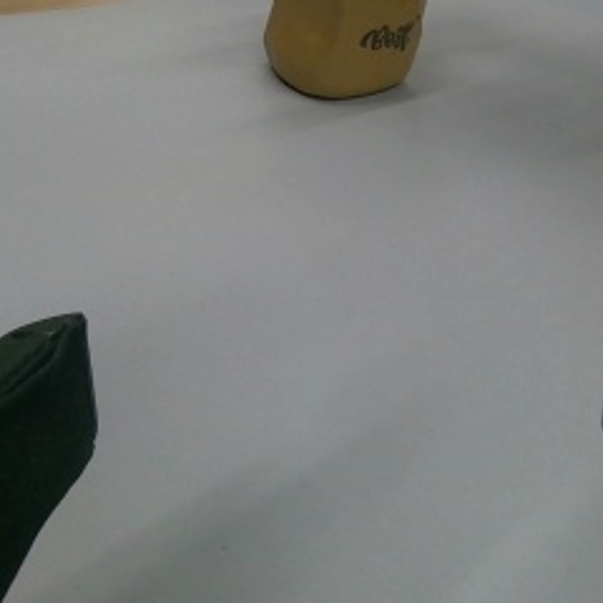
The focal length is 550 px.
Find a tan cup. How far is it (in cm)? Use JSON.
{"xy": [340, 43], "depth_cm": 26.9}
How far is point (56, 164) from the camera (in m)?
0.226
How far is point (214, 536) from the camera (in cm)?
12.9
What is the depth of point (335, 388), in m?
0.162
